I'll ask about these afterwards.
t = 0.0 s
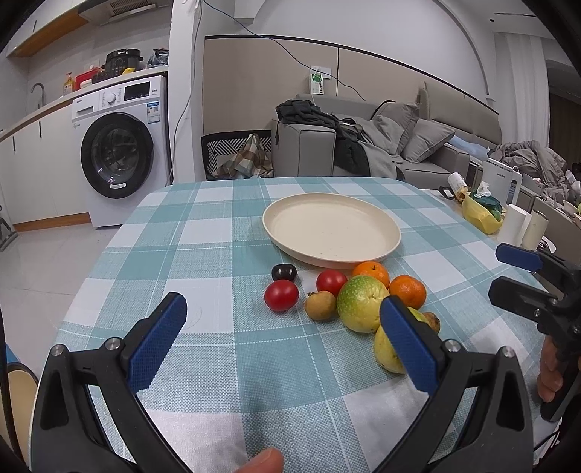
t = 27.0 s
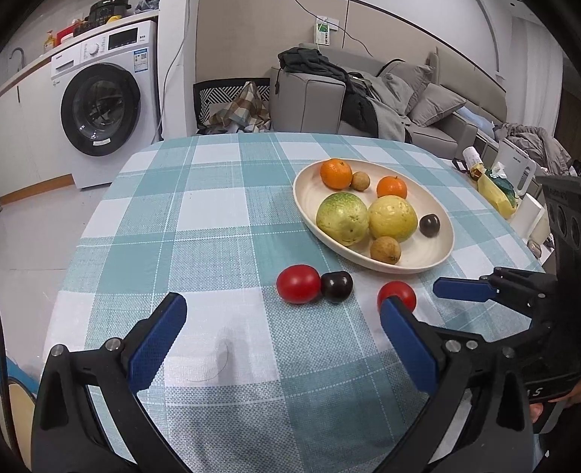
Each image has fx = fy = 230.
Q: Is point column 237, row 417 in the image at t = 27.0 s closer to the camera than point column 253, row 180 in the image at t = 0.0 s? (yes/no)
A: yes
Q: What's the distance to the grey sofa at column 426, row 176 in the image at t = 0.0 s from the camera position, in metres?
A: 1.227
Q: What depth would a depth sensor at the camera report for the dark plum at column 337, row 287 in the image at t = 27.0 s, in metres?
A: 0.165
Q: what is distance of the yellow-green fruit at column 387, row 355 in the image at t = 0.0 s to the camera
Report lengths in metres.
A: 0.139
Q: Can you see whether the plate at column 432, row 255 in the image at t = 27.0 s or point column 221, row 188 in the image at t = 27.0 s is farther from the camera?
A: point column 221, row 188 in the image at t = 27.0 s
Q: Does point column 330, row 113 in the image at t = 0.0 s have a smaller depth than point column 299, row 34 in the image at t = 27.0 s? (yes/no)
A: no
